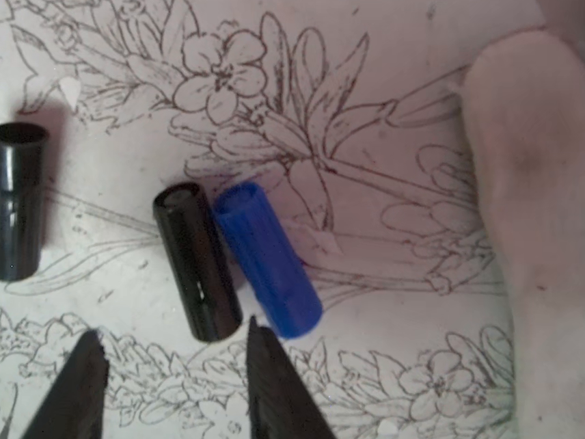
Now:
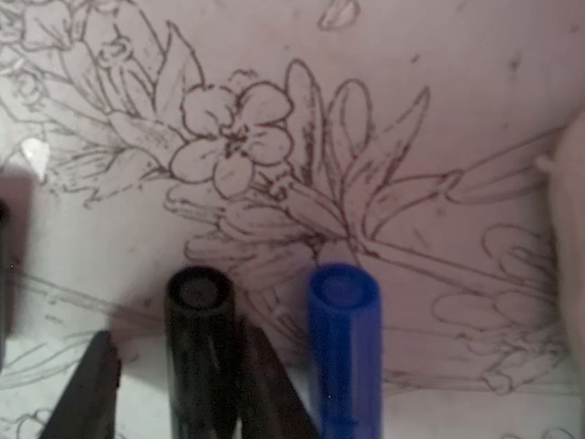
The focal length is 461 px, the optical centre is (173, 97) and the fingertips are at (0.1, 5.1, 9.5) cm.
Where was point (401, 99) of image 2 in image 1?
[347, 43]
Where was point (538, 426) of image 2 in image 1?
[475, 324]
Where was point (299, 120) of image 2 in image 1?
[271, 60]
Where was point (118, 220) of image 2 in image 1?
[132, 144]
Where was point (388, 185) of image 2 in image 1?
[341, 112]
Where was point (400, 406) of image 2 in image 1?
[360, 307]
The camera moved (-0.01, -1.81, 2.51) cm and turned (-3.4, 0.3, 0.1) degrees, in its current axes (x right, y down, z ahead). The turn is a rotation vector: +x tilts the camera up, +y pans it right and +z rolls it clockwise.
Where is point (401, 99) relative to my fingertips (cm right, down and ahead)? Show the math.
Match in image 1: (347, 43)
Lens distortion: small
With the camera's turn undone = (347, 43) rotated by (3.4, -0.3, -0.1) degrees = (346, 15)
Disparity in y = 15 − 99 = -84 px
Pixels from centre = 15 − 97 = -82 px
Depth = (focal length × move down − pixels from centre × move ahead) / disparity = (461 × (-1.81) − (-82) × 2.51) / (-84) = (-834.41 − (-205.82)) / (-84) = -628.59 / (-84) = 7.5 cm
Right of the camera = (x − centre x) × depth / focal length = (401 − 173) × 7.5 / 461 = 3.7 cm
Down from the camera = (y − centre y) × depth / focal length = (99 − 97) × 7.5 / 461 = 0.0 cm
Offset = (right, down, depth) − fingertips = (3.7, 0.0, 7.5) − (0.1, 5.1, 9.5) = (3.6, -5.1, -2.0) cm
Would closing now pinch that exact spot? no
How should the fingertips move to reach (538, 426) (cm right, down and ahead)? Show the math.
Match in image 1: (475, 324)
Lens distortion: small
With the camera's turn undone = (475, 324) rotated by (3.4, -0.3, -0.1) degrees = (464, 290)
Disparity in y = 290 − 426 = -136 px
Pixels from centre = 290 − 97 = 193 px
Depth = (focal length × move down − pixels from centre × move ahead) / disparity = (461 × (-1.81) − 193 × 2.51) / (-136) = (-834.41 − 484.43) / (-136) = -1318.84 / (-136) = 9.7 cm
Right of the camera ≈ 7.7 cm
Down from the camera ≈ 6.5 cm
Offset = (right, down, depth) − fingertips = (7.7, 6.5, 9.7) − (0.1, 5.1, 9.5) = (7.6, 1.4, 0.2) cm
Would closing now pinch that exact spot? no
